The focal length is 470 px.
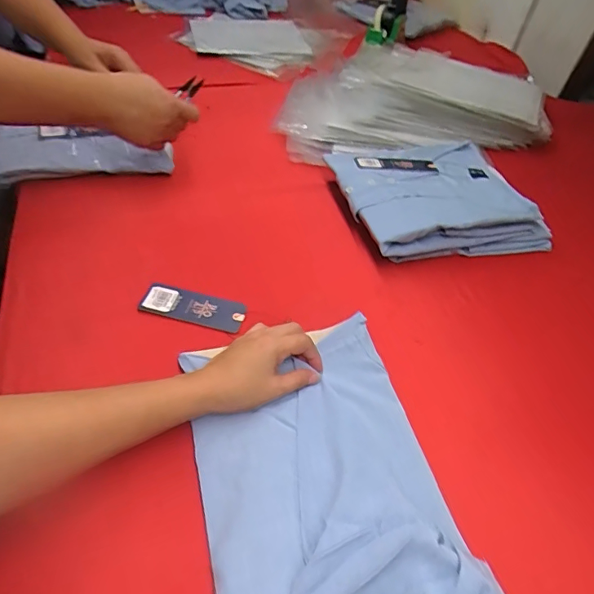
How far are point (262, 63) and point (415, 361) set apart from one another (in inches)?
30.93

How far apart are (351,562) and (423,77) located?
0.969 m

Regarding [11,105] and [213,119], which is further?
[213,119]

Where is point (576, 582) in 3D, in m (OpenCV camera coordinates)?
(0.261, 0.267, 0.436)

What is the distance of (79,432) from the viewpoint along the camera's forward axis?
1.176ft

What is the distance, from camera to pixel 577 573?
44.0 cm

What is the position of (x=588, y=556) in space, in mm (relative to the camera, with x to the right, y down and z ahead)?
(278, 247, 446)

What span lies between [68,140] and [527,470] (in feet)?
2.485

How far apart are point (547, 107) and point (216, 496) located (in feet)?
3.173

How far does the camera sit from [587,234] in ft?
2.304

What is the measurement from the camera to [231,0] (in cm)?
130.4

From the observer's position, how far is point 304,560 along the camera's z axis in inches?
13.70

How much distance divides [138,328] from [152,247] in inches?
5.35

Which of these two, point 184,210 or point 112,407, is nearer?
point 112,407

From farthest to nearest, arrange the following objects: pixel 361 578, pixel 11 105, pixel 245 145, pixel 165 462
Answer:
pixel 245 145 → pixel 11 105 → pixel 165 462 → pixel 361 578

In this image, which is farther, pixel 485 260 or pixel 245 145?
pixel 245 145

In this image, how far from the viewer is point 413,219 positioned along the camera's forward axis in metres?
0.612

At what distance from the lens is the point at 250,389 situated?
440 mm

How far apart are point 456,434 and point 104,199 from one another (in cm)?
54.6

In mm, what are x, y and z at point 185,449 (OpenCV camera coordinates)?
(-102, 140, 429)

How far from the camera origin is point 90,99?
616 millimetres

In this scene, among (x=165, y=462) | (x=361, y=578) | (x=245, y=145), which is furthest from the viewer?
(x=245, y=145)

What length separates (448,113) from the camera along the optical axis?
870 millimetres
